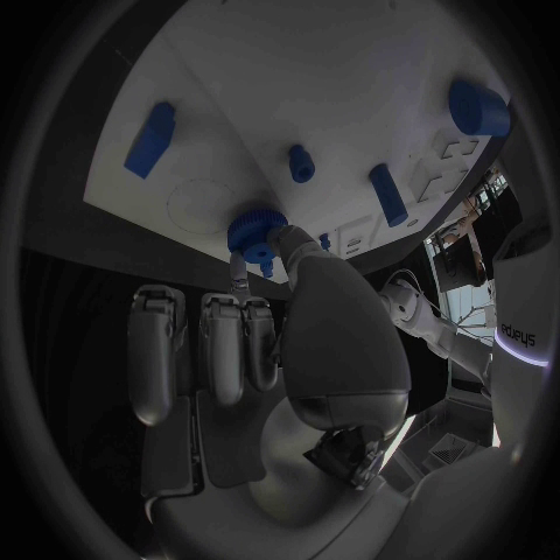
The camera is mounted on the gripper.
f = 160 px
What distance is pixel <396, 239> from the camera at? 11.6 inches
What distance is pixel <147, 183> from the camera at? 3.1 inches
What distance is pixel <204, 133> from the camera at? 2.6 inches
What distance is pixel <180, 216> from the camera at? 4.6 inches
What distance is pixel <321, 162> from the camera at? 3.5 inches
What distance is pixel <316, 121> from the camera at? 2.5 inches
